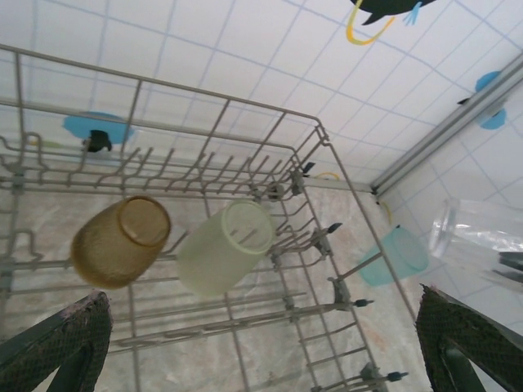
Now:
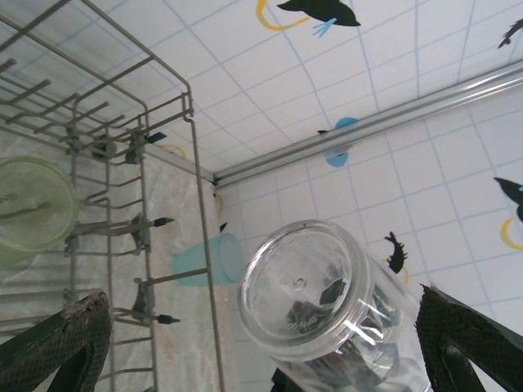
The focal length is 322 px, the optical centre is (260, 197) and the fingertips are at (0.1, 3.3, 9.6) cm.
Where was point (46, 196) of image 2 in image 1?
[253, 224]
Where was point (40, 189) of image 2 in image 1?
[249, 221]
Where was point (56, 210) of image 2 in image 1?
[261, 227]
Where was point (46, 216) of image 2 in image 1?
[256, 237]
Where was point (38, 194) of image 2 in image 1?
[249, 225]
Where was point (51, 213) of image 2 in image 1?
[259, 234]
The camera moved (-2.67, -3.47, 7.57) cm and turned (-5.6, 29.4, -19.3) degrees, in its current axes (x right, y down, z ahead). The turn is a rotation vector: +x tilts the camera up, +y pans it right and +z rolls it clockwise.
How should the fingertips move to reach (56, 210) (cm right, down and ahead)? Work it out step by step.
Match in image 1: (261, 227)
Lens distortion: small
Without the rotation = (261, 227) rotated by (5.6, -29.4, 19.3) degrees = (77, 165)
Shift in y = 165 - 210 = -45 px
Pixels from centre = 165 - 197 = -32 px
Depth = (focal length · move down - pixels from centre · move ahead) / shift = (322 · (-3.47) - (-32) · 7.57) / (-45) = (-1117.34 - (-242.24)) / (-45) = -875.1 / (-45) = 19.4 cm
Right of the camera = (x - centre x) · depth / focal length = (56 - 260) · 19.4 / 322 = -12.3 cm
Down from the camera = (y - centre y) · depth / focal length = (210 - 197) · 19.4 / 322 = 0.8 cm
Offset = (right, down, depth) - fingertips = (-12.3, 0.8, 19.4) - (0.1, 3.3, 9.6) = (-12.4, -2.5, 9.8) cm
Between the fingers? no
